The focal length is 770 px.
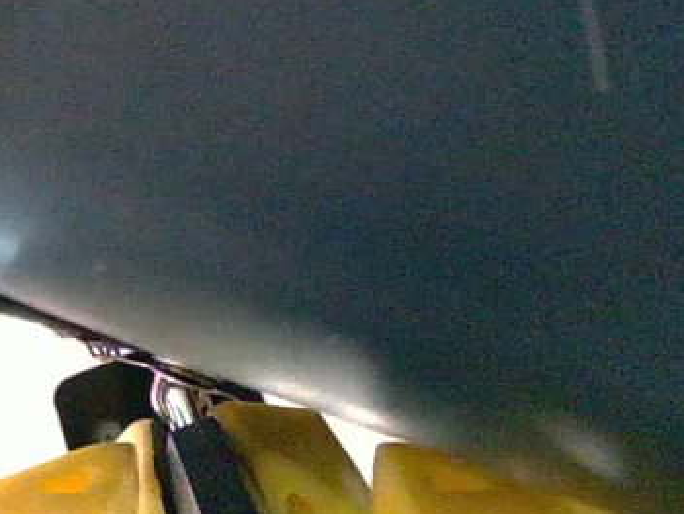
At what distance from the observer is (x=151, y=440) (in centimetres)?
12.3

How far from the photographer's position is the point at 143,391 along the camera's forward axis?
0.22 metres

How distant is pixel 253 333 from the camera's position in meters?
0.07

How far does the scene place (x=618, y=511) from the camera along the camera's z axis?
0.237 feet

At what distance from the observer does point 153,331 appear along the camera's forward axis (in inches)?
2.77
